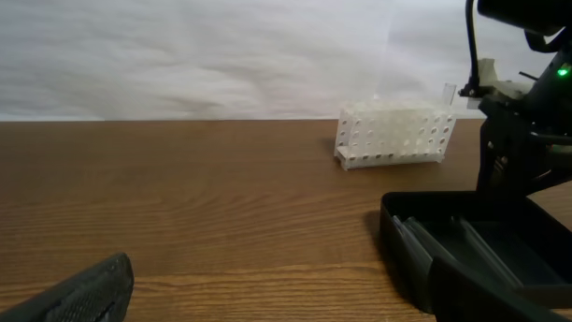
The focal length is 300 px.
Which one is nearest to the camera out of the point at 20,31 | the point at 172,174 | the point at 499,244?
the point at 499,244

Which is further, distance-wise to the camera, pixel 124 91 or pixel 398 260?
pixel 124 91

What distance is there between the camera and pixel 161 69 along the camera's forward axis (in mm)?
561

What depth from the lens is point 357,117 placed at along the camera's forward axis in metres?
0.44

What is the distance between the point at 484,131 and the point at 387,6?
357 millimetres

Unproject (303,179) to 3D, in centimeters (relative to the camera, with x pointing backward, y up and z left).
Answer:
(-44.8, -2.7, -2.5)

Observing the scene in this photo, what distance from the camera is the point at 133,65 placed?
55.0cm

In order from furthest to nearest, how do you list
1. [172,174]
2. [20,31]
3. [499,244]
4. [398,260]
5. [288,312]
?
[20,31], [172,174], [499,244], [398,260], [288,312]

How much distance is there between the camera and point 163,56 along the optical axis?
55.0 cm

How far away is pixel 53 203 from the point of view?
0.37m

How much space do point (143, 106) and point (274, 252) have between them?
1.419 feet

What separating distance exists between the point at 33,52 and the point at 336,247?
0.61 metres

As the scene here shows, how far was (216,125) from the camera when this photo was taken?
1.943ft

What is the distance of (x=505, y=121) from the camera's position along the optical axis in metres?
0.27

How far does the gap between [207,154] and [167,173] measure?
0.243ft

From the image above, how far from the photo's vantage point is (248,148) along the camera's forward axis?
519mm

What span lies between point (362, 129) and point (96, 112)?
0.51 meters

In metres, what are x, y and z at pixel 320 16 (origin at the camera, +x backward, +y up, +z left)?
(-0.548, 0.262, -0.061)

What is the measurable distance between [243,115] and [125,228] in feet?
1.15

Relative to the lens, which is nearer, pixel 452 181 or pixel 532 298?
pixel 532 298

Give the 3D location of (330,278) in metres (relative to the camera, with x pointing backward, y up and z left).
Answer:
(-0.300, -0.116, -0.044)

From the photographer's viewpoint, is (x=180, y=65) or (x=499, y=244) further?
(x=180, y=65)

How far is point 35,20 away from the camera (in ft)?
1.63
